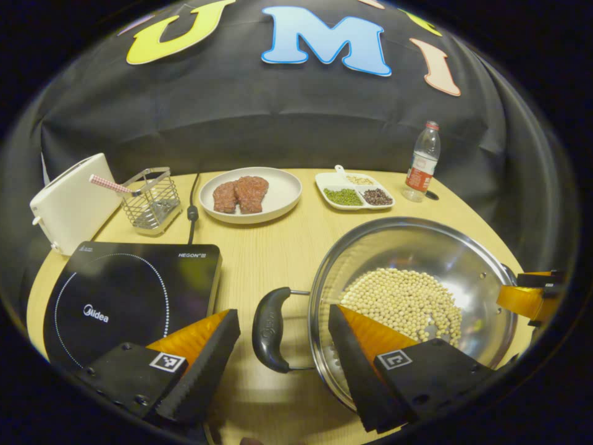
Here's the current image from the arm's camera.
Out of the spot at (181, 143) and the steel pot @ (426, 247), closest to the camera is the steel pot @ (426, 247).
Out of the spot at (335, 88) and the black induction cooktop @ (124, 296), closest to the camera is the black induction cooktop @ (124, 296).
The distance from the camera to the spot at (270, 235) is 32.7 cm.
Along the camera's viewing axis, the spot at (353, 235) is 20.7 cm out.
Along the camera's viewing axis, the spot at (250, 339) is 17.9 cm out.
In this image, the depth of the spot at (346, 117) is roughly 46.8 cm.
